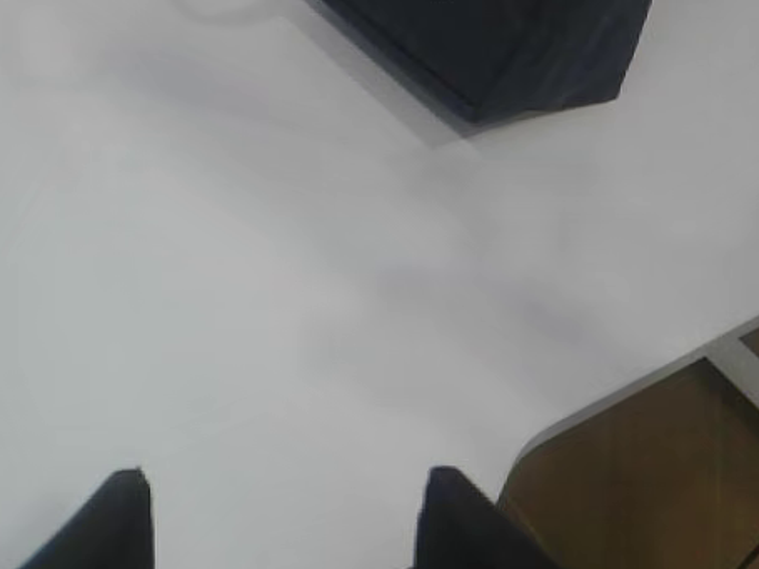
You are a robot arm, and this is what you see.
Operator: Report the distance the bag located at (507, 24) lies ahead of the fingertips along the gripper's heading. Use centimeters. Digits only.
Robot: 33.5
Operator: Give the lateral move that would center the gripper on the bag located at (507, 24). Use centimeters. Digits only. Use signs: + is right.
Robot: +11.5
Operator: In the gripper's own frame, what's the up/down move from the current aim to the bag located at (507, 24) (centimeters)? Digits only. Count down as positive.
Robot: -5.8
